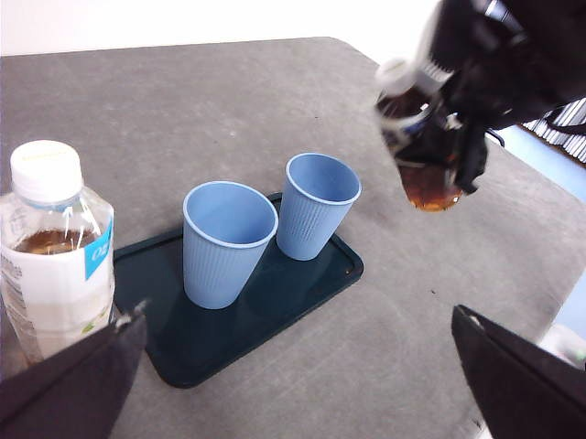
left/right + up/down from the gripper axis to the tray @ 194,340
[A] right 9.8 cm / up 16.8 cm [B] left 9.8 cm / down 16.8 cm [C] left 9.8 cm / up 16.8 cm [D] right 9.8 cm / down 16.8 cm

B

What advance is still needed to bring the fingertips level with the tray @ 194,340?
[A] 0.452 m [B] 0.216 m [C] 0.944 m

B

